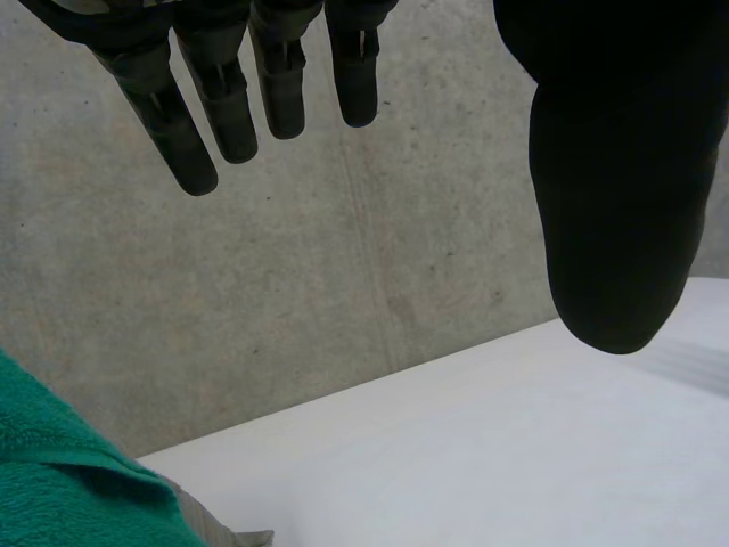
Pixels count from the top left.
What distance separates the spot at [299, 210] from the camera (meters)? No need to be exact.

0.67

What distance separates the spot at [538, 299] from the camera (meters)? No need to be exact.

0.82

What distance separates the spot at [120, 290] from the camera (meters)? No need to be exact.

0.61

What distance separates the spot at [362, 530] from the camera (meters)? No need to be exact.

0.39

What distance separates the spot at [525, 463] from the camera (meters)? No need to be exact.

0.43

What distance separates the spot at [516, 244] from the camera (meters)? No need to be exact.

0.79

